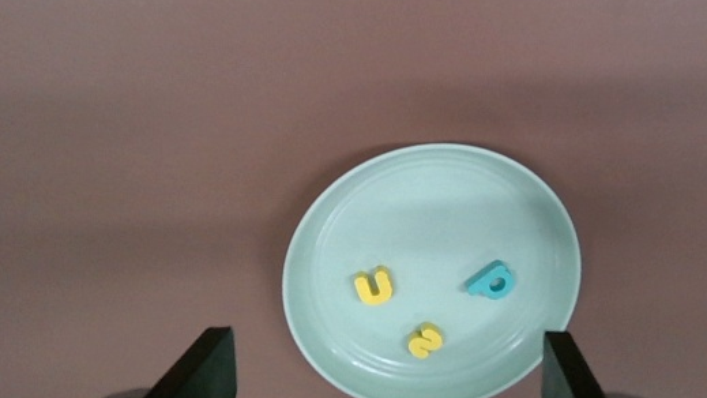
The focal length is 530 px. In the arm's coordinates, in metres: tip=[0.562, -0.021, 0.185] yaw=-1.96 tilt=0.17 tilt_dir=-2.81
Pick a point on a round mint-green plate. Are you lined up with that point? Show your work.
Round mint-green plate: pixel (429, 213)
Going straight down, the gripper lands at: (376, 177)
Gap right in the picture ≈ 0.035 m
Gap up in the picture ≈ -0.029 m
Picture right, in the arm's axes = (cos(yaw), sin(yaw)) = (cos(-1.96), sin(-1.96)) = (-0.379, -0.925)
Picture up, in the arm's axes = (-sin(yaw), cos(yaw)) = (0.925, -0.379)
Move = gap right × picture right + gap up × picture up = 0.035 × (-0.379, -0.925) + (-0.029) × (0.925, -0.379) = (-0.040, -0.021) m
Target = tip + move = (0.562, -0.021) + (-0.040, -0.021) = (0.522, -0.042) m
Distance to move = √((-0.040)² + (-0.021)²) = 0.045 m
Lined up (within 0.02 m)? 0.045 ≥ 0.02, so no
